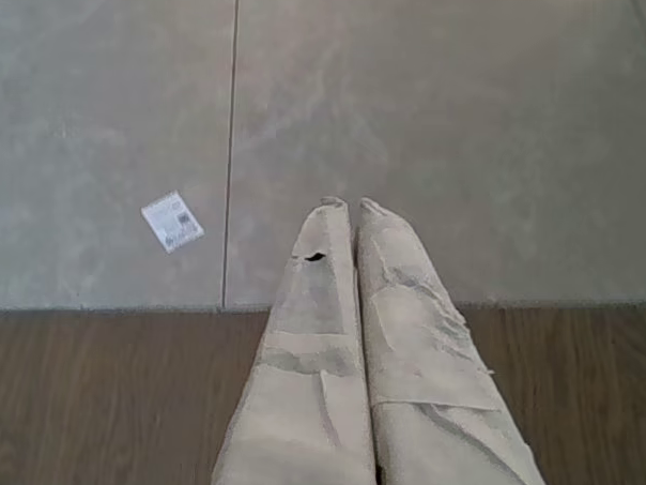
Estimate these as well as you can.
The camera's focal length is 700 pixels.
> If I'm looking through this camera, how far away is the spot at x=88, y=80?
97.9 centimetres
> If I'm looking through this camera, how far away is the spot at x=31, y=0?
106.5 centimetres
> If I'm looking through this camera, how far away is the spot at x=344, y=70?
101.3 centimetres
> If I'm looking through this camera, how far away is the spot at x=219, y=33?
104.1 centimetres
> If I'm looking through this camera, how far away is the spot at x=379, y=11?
108.3 centimetres
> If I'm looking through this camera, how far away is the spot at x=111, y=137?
92.5 centimetres
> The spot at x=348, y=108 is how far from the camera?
97.3 centimetres
